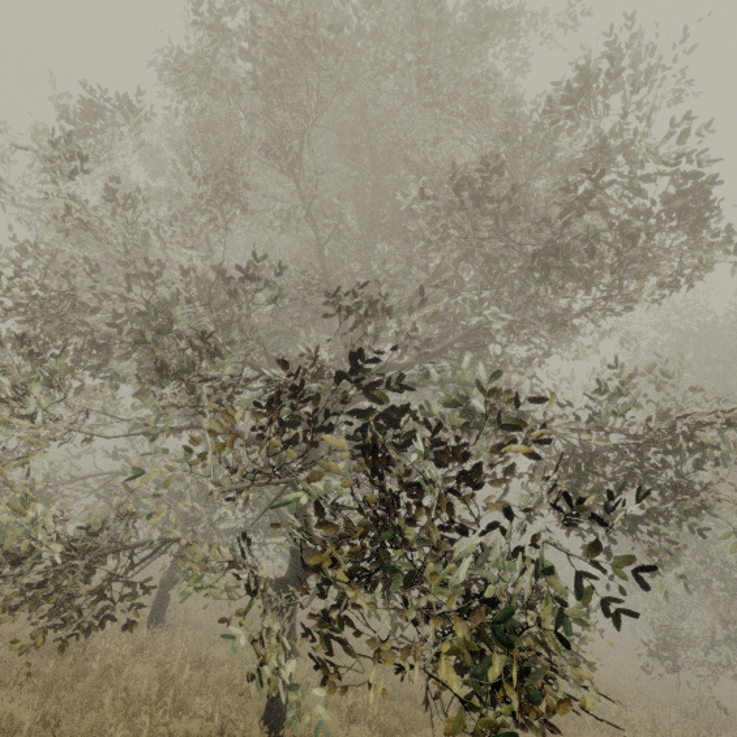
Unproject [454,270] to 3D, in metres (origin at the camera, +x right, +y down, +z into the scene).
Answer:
(1.50, -1.71, 7.26)

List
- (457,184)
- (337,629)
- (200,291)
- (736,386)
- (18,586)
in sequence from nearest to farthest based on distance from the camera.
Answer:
(337,629) < (18,586) < (457,184) < (200,291) < (736,386)

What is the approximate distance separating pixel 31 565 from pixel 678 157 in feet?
32.3

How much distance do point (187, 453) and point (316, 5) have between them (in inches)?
356

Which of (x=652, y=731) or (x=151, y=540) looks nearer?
(x=151, y=540)

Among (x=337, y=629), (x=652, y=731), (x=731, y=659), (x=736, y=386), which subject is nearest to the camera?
(x=337, y=629)

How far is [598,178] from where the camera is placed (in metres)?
5.03

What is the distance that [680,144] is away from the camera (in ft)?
19.2

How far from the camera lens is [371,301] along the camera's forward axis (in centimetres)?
512

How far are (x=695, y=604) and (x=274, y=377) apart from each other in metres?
20.5

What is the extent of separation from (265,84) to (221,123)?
6.09 feet

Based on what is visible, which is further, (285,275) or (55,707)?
(285,275)

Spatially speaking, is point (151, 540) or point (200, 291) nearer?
point (151, 540)

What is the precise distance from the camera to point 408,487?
345 cm

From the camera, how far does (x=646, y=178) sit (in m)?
5.41

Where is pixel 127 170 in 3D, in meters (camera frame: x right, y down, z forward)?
(-7.95, -6.54, 13.54)

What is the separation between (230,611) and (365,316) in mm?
14087

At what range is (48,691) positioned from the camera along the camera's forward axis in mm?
6952

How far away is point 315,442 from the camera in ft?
12.9

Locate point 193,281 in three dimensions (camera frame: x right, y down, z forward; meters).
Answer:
(-4.88, -2.45, 11.56)

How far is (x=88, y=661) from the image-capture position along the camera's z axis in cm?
757

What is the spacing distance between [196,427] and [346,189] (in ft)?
25.7

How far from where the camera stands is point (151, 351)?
5.32 metres
